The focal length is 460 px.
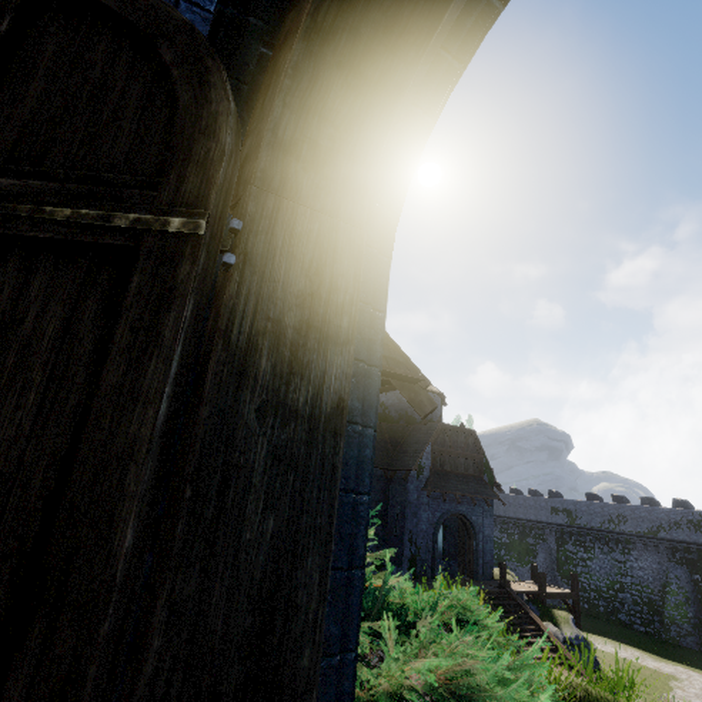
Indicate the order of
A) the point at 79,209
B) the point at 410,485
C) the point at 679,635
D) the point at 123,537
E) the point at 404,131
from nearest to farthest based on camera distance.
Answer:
1. the point at 123,537
2. the point at 79,209
3. the point at 404,131
4. the point at 410,485
5. the point at 679,635

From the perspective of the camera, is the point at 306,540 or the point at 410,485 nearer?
the point at 306,540

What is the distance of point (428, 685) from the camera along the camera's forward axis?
246 centimetres

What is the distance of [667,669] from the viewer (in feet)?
103

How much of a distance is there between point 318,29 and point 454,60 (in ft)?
1.60

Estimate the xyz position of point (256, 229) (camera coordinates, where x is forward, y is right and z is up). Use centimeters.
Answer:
(112, -24, 31)

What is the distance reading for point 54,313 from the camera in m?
0.94

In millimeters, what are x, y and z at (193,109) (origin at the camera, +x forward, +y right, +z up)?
(1050, -383, 586)

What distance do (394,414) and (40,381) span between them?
33.6m

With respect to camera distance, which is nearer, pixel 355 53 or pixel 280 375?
pixel 280 375

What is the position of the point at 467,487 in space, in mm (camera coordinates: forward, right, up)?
(29948, 7301, -8496)

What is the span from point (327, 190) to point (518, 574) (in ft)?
197

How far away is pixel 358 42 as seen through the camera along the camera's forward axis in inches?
45.9

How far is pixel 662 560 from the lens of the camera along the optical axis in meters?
42.6

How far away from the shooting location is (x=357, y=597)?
1244mm

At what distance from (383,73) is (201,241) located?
0.74 m

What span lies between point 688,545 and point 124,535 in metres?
51.8

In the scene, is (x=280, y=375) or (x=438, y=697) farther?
(x=438, y=697)

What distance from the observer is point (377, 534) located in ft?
98.0

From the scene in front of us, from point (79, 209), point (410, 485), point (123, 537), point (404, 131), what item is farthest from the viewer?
point (410, 485)

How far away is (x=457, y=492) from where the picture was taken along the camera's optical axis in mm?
29063

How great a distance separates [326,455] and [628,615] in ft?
181

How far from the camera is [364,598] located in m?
3.18
